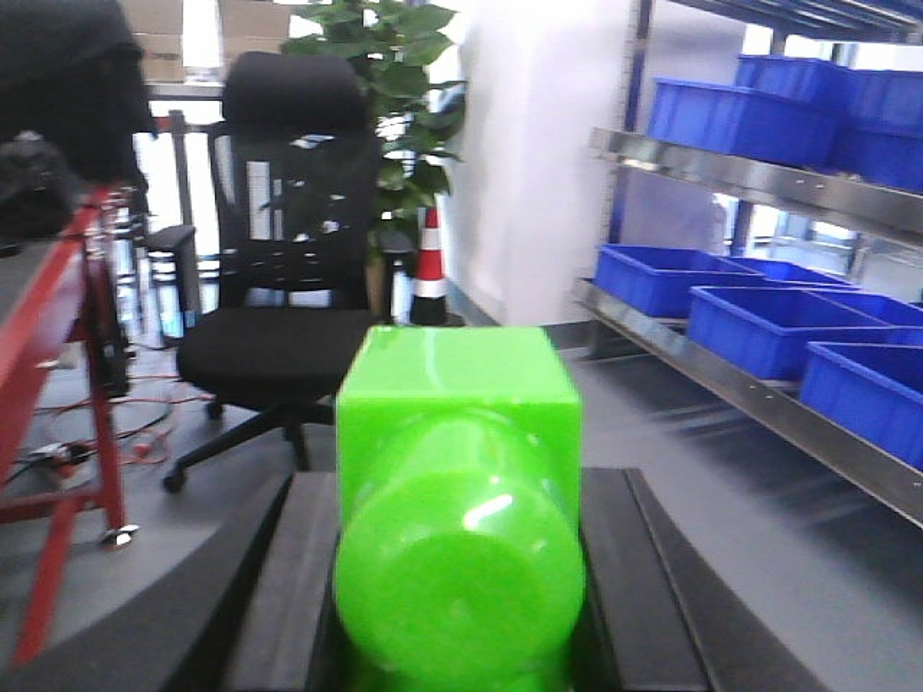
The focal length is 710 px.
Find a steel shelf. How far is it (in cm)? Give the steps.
Position in the image: (750, 179)
Edges: (757, 204), (766, 163)
Size in pixels = √((766 - 757)² + (204 - 163)²) = 42 px
True size ≈ 10.2 cm
Distance = focal length · true size / size in pixels = 710 · 10.2 / 42 = 172.4 cm
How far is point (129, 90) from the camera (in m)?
1.653
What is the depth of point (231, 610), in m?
0.080
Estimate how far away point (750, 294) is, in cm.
212.2
